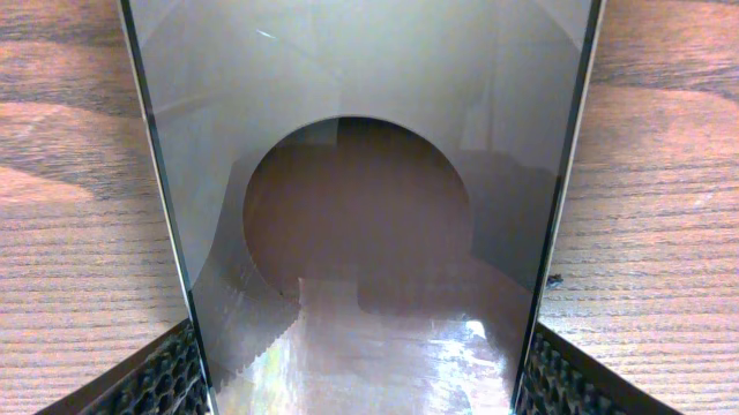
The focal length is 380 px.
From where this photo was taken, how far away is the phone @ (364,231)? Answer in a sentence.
The distance from the camera to the phone @ (364,231) is 0.08 meters.

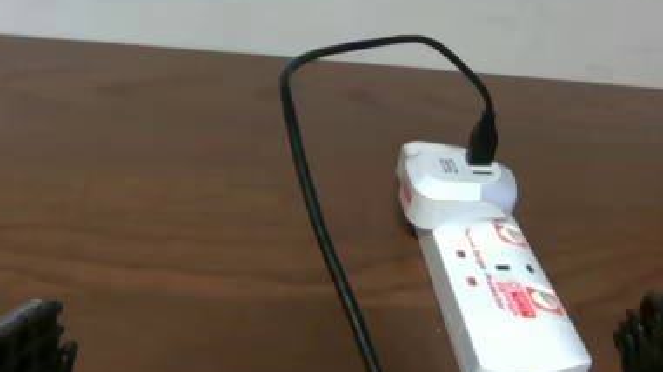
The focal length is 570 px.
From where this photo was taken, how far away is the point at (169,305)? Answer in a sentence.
The distance from the camera to the point at (169,305) is 0.31 meters.

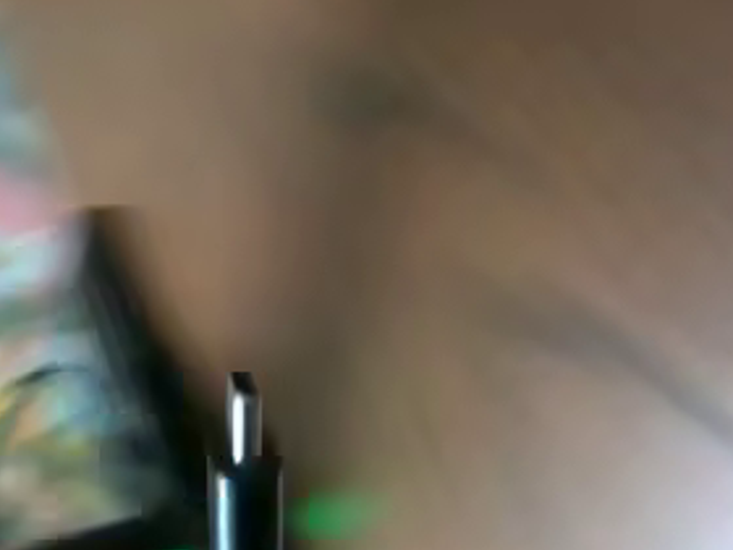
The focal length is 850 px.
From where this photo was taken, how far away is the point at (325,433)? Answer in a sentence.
The distance from the camera to the point at (325,433) is 0.29 meters.

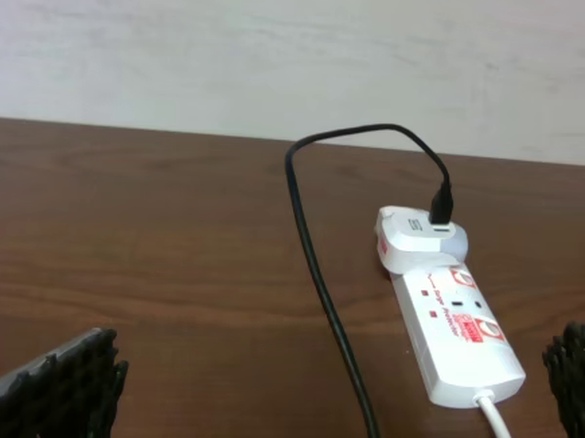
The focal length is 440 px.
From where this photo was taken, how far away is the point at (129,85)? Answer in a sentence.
The distance from the camera to the point at (129,85) is 0.58 meters.

